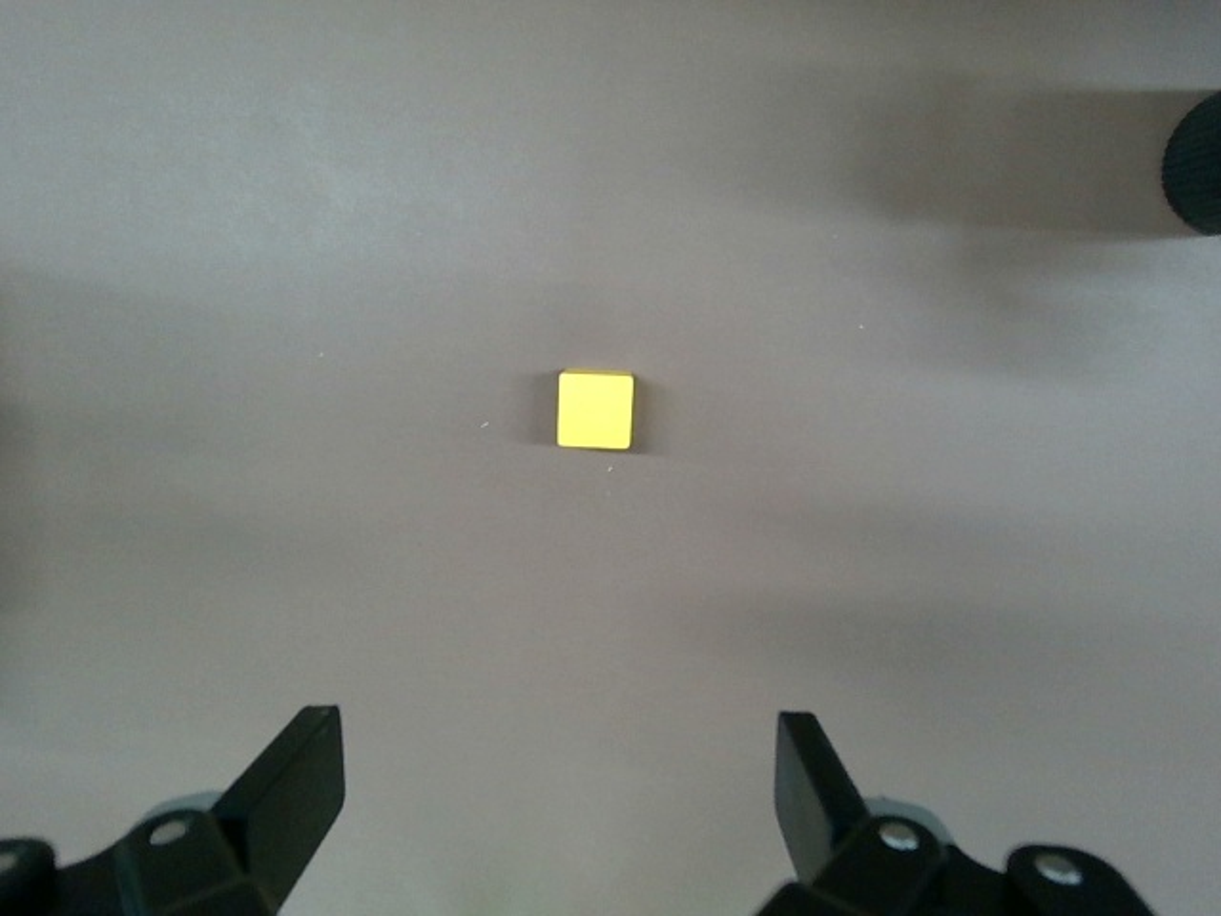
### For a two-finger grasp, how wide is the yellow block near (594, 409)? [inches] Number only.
2.0

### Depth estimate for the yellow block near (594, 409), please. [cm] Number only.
50.5

